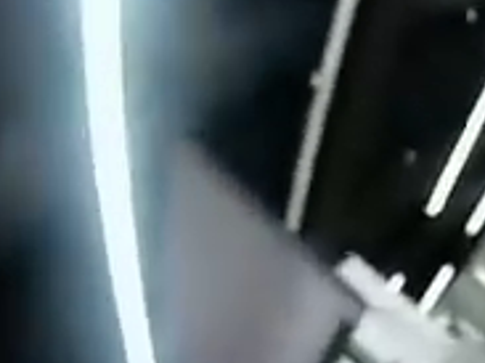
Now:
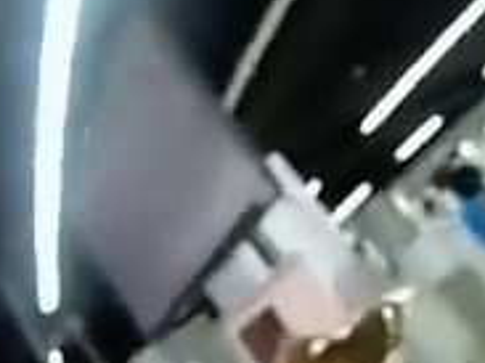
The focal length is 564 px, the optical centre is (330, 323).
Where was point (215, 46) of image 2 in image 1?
[266, 167]
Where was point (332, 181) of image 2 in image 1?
[413, 271]
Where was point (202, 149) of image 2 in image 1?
[277, 272]
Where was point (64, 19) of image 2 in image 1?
[115, 170]
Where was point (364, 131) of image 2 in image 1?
[431, 213]
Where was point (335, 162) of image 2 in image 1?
[411, 251]
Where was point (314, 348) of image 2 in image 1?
moved
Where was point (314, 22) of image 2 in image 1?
[354, 119]
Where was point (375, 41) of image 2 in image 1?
[417, 122]
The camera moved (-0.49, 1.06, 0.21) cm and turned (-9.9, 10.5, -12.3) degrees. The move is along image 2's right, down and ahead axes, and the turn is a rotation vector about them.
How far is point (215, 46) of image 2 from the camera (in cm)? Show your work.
In image 1: (266, 167)
Lens distortion: too large to triangulate
Depth ≈ 318.1 cm
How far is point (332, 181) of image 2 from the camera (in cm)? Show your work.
In image 1: (413, 271)
Lens distortion: small
With the camera's turn undone = (413, 271) rotated by (9.9, -10.5, 12.3) degrees = (330, 180)
Parallax in x = 330 − 332 = -2 px, too small to triangulate
Depth ≈ 510.7 cm
